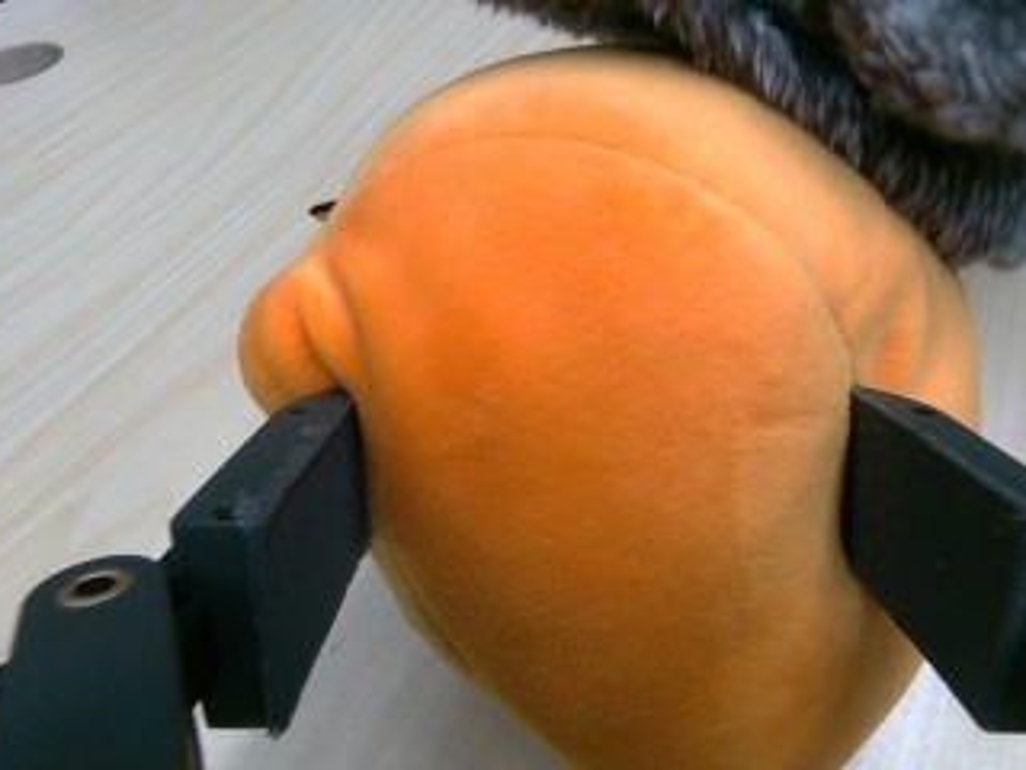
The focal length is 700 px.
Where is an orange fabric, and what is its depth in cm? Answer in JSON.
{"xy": [601, 290], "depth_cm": 7.8}
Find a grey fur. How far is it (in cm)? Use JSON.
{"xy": [969, 97], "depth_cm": 10.0}
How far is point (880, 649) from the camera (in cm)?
8.9
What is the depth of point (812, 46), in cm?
10.4
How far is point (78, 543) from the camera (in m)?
0.179
